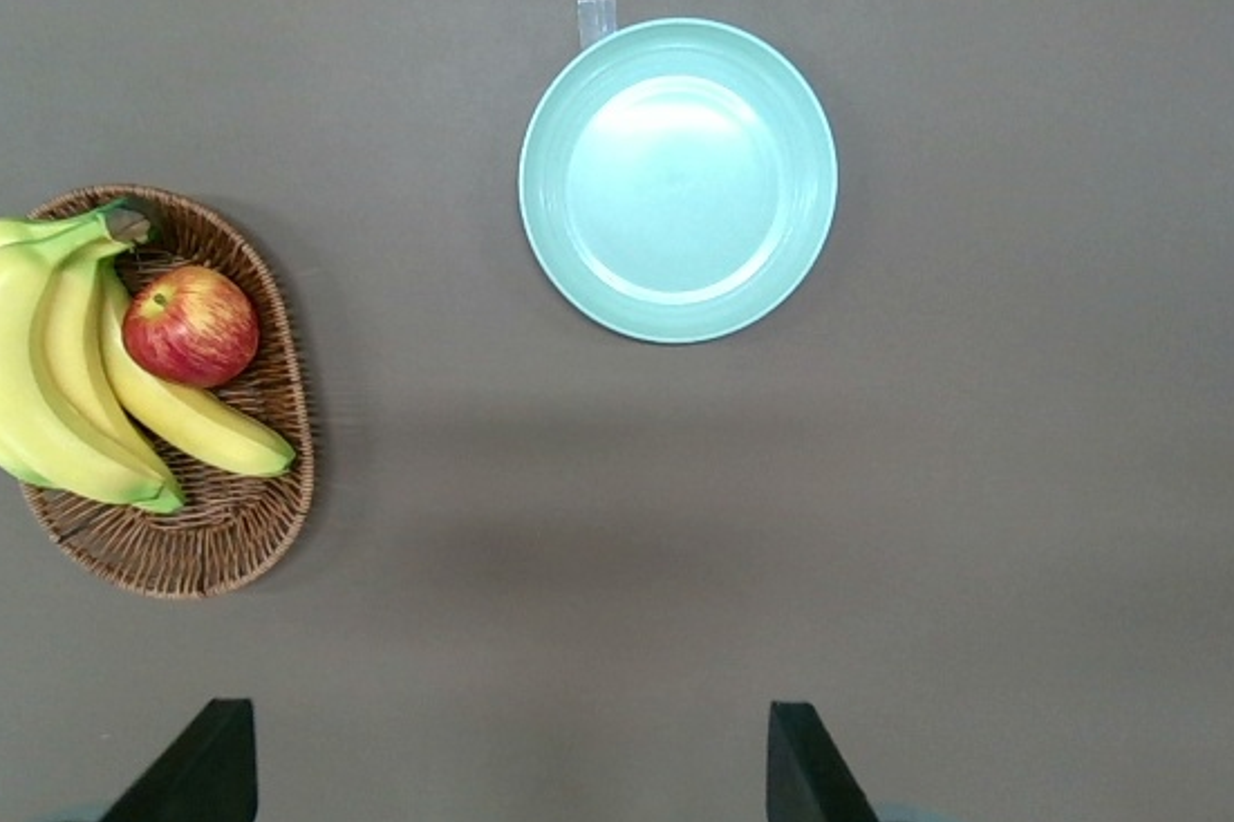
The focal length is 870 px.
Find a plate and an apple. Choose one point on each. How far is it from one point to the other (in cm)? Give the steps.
Plate: at (679, 148), depth ≈ 55.1 cm
Apple: at (191, 325), depth ≈ 51.3 cm
Offset in the image plane ≈ 31.6 cm
Depth offset = 55.1 - 51.3 = 3.8 cm
Distance = sqrt(offset in the image plane^2 + depth offset^2) = sqrt(31.6^2 + 3.8^2) = 31.8 cm
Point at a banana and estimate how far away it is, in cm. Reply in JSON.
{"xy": [187, 417], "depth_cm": 54.6}
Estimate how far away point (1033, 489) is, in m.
0.598
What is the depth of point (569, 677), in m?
0.635
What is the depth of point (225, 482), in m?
0.602
